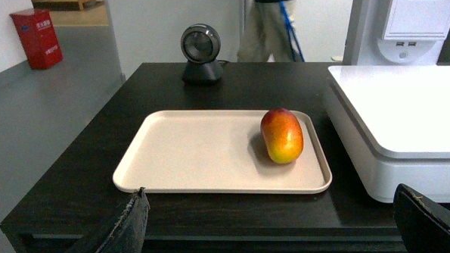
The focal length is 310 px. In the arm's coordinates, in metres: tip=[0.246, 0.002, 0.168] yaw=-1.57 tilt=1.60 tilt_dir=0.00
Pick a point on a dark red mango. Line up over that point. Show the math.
Dark red mango: pixel (280, 135)
Going straight down, the gripper lands: below the image
Gap right in the image ≈ 0.049 m
Gap up in the image ≈ 0.305 m
Image right, in the arm's axes = (cos(yaw), sin(yaw)) = (cos(-1.57), sin(-1.57)) = (0.001, -1.000)
Image up, in the arm's axes = (-sin(yaw), cos(yaw)) = (1.000, 0.001)
Move = gap right · image right + gap up · image up = 0.049 · (0.001, -1.000) + 0.305 · (1.000, 0.001) = (0.305, -0.049) m
Target = tip + move = (0.246, 0.002) + (0.305, -0.049) = (0.551, -0.047) m
Distance to move = √(0.305² + (-0.049)²) = 0.309 m
Lined up already (within 0.02 m)? 0.309 ≥ 0.02, so no
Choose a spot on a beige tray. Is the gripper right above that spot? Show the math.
Beige tray: pixel (190, 154)
Going straight down, the gripper lands: below the image
Gap right in the image ≈ -0.088 m
Gap up in the image ≈ 0.331 m
Image right, in the arm's axes = (cos(yaw), sin(yaw)) = (cos(-1.57), sin(-1.57)) = (0.001, -1.000)
Image up, in the arm's axes = (-sin(yaw), cos(yaw)) = (1.000, 0.001)
Move = gap right · image right + gap up · image up = -0.088 · (0.001, -1.000) + 0.331 · (1.000, 0.001) = (0.331, 0.088) m
Target = tip + move = (0.246, 0.002) + (0.331, 0.088) = (0.577, 0.090) m
Distance to move = √(0.331² + 0.088²) = 0.342 m
Lined up (within 0.02 m)? 0.342 ≥ 0.02, so no
